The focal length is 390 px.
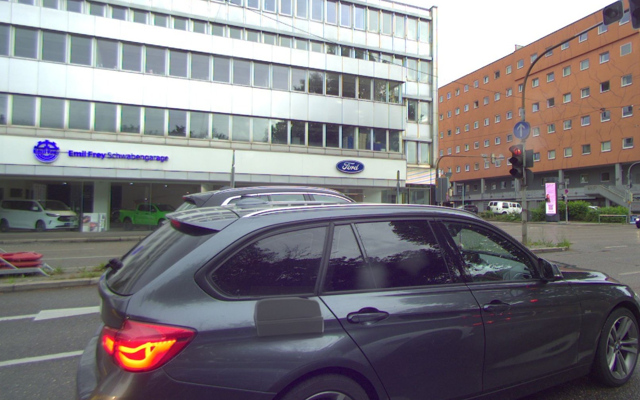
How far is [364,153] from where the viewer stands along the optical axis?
2761 centimetres

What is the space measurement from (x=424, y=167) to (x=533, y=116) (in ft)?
131

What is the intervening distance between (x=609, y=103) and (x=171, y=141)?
5549cm

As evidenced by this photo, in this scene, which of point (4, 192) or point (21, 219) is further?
point (4, 192)

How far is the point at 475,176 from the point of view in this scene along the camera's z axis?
77.5m

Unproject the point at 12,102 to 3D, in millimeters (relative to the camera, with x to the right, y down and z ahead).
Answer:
(-17520, -5357, 23113)

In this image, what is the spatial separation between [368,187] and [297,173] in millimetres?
7741

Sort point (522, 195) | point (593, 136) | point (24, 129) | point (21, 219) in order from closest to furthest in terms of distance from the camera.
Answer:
point (24, 129) < point (21, 219) < point (593, 136) < point (522, 195)

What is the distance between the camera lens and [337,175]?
2690cm

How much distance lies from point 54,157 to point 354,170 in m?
17.6

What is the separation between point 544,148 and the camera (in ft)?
196

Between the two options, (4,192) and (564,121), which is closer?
(4,192)

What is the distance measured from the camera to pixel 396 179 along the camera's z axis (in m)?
24.8

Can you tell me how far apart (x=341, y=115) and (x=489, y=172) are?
53.4m

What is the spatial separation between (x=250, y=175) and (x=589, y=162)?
51.9 meters

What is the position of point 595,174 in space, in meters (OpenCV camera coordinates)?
(40.46, -3.57, 55.03)

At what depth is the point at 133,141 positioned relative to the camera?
22752 millimetres

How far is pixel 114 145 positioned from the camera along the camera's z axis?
22.5 metres

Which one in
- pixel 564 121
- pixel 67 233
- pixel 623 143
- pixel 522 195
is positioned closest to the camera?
pixel 67 233

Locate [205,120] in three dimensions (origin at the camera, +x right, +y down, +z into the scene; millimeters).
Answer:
(-7671, -5144, 26562)

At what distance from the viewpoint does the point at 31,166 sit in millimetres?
21288

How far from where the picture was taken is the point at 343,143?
91.3 feet

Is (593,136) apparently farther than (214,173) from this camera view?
Yes
